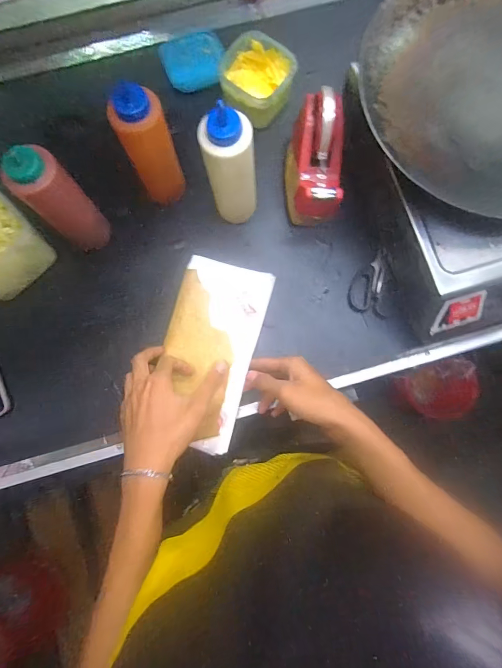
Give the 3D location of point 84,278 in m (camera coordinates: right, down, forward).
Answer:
(-0.264, -0.088, 0.586)

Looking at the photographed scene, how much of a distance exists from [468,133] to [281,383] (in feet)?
1.205

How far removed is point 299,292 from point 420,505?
314 millimetres

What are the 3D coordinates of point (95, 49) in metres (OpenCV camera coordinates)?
(-0.266, -0.485, 0.631)

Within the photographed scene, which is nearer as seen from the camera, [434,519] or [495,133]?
[434,519]

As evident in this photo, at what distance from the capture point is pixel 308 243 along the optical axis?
1.856 feet

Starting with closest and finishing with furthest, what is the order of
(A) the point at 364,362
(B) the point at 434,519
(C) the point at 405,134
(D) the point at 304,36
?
(B) the point at 434,519 → (C) the point at 405,134 → (A) the point at 364,362 → (D) the point at 304,36

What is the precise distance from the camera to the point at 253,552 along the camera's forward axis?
310 millimetres

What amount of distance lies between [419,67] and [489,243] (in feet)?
0.746

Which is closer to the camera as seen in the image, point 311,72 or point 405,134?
point 405,134

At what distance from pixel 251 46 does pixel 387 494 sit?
663 mm

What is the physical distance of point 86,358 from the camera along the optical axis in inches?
23.38

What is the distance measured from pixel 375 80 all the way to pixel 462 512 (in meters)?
0.491

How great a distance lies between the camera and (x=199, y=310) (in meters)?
0.538

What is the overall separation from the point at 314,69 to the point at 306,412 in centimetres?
57.9

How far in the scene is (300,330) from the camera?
1.809 ft

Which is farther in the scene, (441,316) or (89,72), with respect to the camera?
(89,72)

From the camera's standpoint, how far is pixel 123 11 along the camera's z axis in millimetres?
649

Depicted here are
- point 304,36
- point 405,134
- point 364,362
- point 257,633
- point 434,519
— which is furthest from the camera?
point 304,36

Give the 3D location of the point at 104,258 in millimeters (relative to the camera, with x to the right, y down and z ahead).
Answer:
(-234, -120, 588)

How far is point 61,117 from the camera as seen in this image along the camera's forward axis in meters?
0.659

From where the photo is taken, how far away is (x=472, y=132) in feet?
1.425

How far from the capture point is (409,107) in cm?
43.3
